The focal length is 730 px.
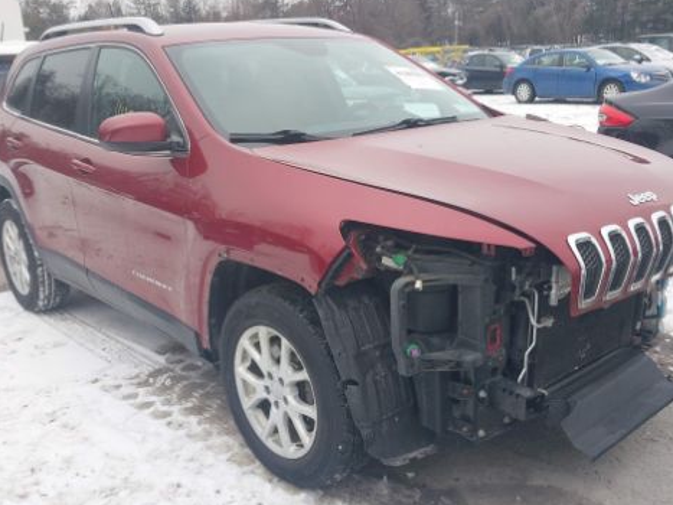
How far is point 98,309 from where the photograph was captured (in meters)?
5.41

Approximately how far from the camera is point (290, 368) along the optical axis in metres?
2.95

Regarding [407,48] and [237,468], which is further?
[407,48]

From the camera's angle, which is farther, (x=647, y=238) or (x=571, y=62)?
(x=571, y=62)

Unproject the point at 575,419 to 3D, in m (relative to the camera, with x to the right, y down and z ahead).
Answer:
(0.90, 0.63, 2.74)

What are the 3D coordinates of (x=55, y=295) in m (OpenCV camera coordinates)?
(-2.01, 0.31, 5.25)

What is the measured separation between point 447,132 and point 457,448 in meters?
1.47

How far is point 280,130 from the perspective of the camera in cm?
329

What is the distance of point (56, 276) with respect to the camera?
4.84m

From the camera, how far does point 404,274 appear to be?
2.55 metres

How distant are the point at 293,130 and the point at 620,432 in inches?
73.1

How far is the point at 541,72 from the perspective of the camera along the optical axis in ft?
64.8

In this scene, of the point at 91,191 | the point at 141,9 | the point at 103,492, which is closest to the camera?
the point at 103,492

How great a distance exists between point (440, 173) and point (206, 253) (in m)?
1.09

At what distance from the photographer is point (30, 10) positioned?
180ft

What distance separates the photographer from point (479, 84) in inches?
974

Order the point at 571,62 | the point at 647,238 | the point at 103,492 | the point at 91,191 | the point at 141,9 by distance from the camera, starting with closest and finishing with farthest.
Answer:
the point at 647,238 < the point at 103,492 < the point at 91,191 < the point at 571,62 < the point at 141,9

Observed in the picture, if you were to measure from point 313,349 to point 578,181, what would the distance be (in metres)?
1.16

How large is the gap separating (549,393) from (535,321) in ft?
1.18

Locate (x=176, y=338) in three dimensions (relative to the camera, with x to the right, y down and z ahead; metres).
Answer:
(-0.81, 0.43, 3.69)

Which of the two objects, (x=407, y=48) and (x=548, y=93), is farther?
(x=407, y=48)

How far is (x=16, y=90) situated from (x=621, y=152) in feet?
13.3

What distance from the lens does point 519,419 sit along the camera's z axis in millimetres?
2615
